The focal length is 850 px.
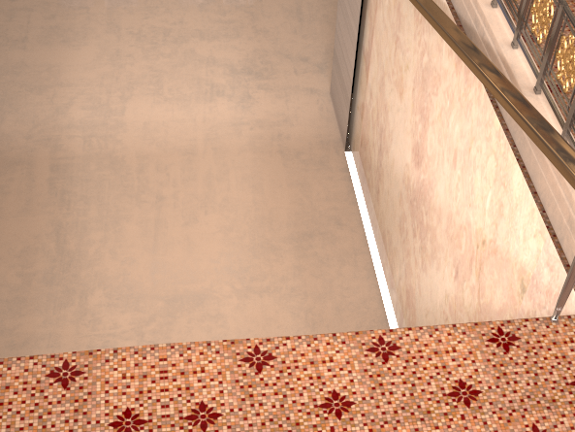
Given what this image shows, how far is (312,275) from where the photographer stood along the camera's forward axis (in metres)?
8.18

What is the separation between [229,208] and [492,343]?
17.2 ft

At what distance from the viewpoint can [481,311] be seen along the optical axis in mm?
5461

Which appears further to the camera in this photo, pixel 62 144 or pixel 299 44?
pixel 299 44

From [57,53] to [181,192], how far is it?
9.38 ft

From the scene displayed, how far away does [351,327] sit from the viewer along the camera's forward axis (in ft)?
25.3

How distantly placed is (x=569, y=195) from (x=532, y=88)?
2.80 feet

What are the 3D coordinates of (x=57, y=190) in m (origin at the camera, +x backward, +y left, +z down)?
(-8.90, 2.33, -0.24)

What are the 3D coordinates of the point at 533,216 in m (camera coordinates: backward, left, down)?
(-4.58, -1.32, 0.00)

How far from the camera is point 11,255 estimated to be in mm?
8213

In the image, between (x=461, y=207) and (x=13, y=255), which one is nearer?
(x=461, y=207)

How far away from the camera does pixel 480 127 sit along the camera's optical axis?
5.38 meters

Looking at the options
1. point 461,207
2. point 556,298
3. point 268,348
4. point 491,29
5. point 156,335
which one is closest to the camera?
point 268,348

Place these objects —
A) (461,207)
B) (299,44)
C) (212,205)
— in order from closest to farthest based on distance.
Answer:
(461,207), (212,205), (299,44)

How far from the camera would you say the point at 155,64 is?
1056 cm

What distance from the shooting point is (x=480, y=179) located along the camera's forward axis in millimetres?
5412

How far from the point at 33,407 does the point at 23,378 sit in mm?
162

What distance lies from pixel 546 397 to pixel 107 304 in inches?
198

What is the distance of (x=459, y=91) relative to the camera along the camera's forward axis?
578 cm

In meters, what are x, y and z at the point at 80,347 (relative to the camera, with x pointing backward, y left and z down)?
(-7.45, 1.80, 1.14)

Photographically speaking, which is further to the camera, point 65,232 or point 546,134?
point 65,232

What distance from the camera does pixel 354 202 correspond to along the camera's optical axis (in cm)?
896

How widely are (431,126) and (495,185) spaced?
1416 millimetres
